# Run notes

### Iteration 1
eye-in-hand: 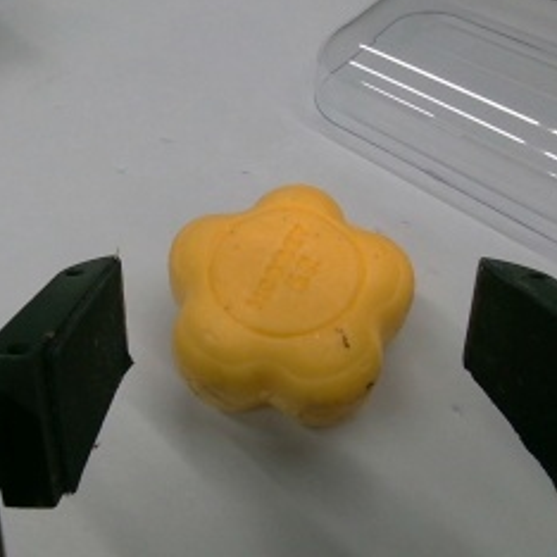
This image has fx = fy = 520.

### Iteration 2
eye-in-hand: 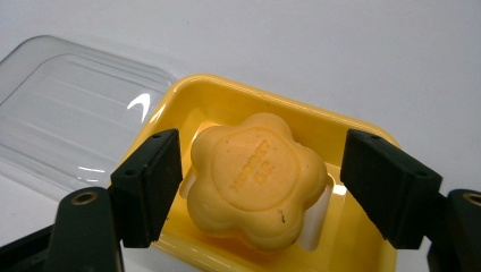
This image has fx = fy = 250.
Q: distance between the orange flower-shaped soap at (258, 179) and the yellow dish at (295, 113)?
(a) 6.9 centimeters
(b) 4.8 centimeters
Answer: b
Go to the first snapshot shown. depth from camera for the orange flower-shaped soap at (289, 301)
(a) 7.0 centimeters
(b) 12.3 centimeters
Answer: b
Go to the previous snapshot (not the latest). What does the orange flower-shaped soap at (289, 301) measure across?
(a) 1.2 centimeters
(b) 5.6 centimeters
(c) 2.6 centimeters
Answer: b
